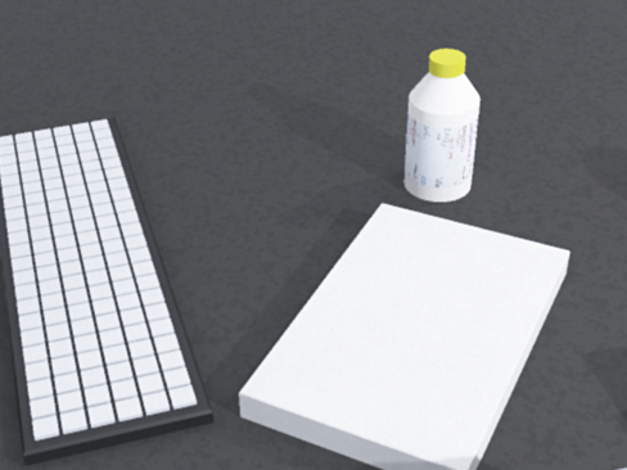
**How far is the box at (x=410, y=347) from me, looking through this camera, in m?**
0.717 m

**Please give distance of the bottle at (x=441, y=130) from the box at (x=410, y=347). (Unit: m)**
0.230 m

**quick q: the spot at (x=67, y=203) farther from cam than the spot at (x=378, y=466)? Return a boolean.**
true

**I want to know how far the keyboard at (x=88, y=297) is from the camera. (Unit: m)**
0.781 m

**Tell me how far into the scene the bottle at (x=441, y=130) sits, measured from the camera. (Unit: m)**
0.867 m

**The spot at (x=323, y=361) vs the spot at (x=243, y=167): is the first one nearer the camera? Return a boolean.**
true

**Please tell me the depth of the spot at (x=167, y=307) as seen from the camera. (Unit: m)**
0.771 m

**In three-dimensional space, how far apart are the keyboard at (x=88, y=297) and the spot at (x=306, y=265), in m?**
0.182 m

